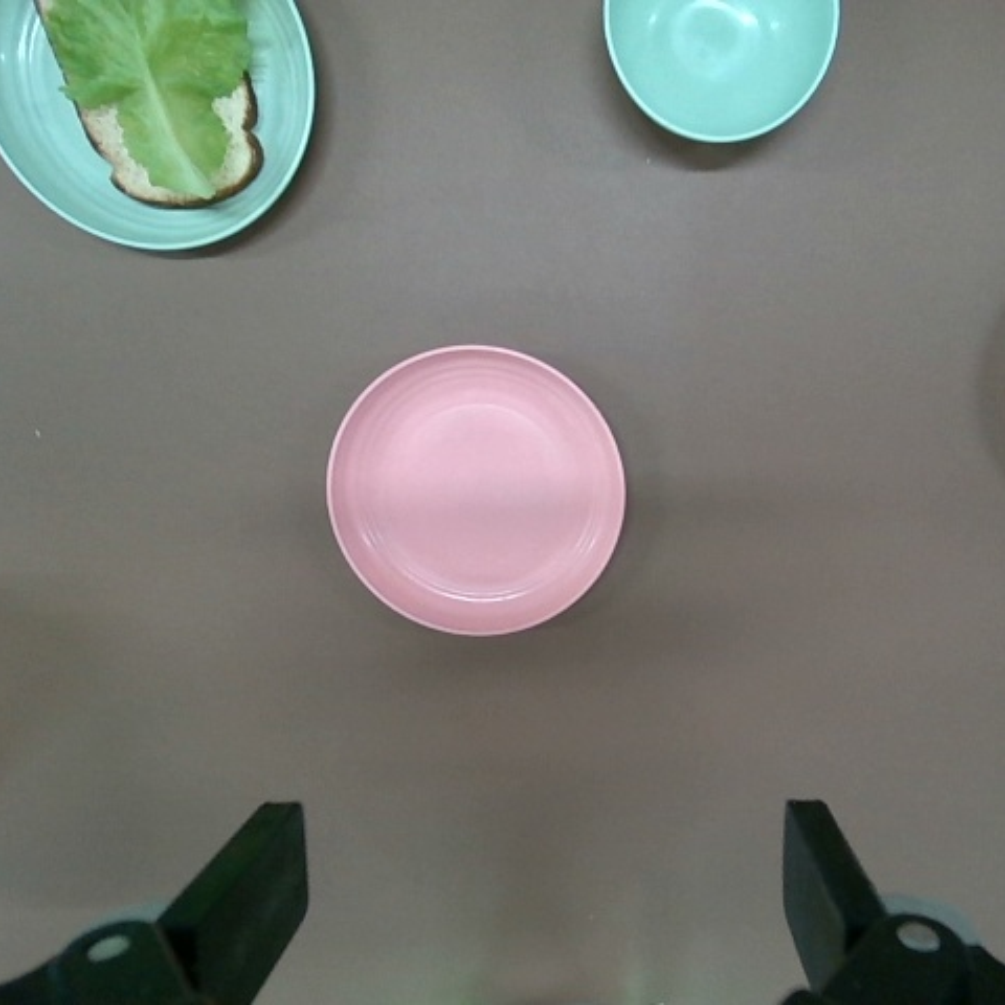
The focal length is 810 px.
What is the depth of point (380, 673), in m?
0.595
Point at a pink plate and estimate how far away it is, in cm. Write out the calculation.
Position in the image: (474, 470)
Opposite edges: (327, 489), (622, 489)
Size in the image = 622 - 327 = 295 px
Real size ≈ 19.7 cm
Depth = focal length × real size / size in the image = 810 × 19.7 / 295 = 54.1 cm
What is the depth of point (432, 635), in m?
0.590
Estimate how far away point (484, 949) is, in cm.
65.0
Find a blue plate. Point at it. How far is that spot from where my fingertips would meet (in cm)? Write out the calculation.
Where the fingertips would meet: pixel (548, 818), depth ≈ 16.4 cm
Blue plate: pixel (721, 72), depth ≈ 49.7 cm
Ahead = object depth - fingertip depth = 49.7 - 16.4 = 33.3 cm
Right of the fingertips ≈ 8.6 cm
Down from the fingertips ≈ -33.3 cm
Straight-line distance = √(ahead² + right² + down²) = √(33.3² + 8.6² + (-33.3)²) = 47.9 cm
